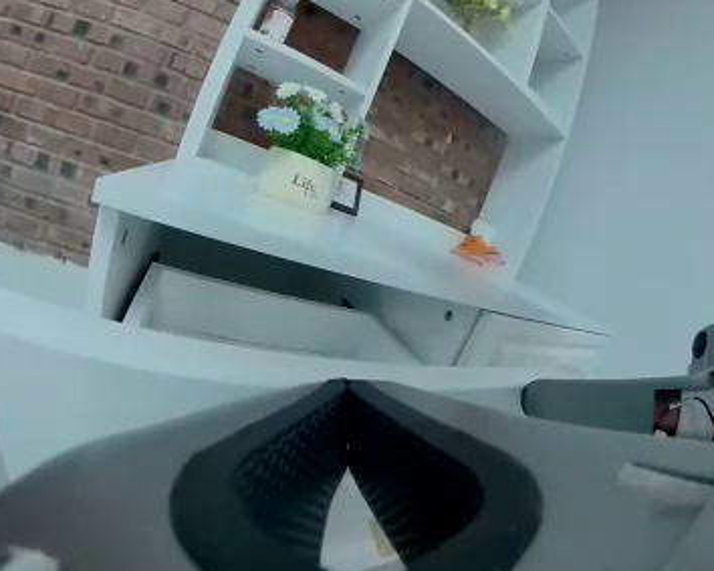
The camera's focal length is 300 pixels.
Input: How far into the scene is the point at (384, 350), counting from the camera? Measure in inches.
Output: That's 17.7 in.
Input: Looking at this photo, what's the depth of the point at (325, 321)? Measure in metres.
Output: Somewhere near 0.463 m.
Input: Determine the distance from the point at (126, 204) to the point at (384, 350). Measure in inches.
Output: Roughly 14.7 in.
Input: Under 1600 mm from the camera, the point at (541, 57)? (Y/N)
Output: Y
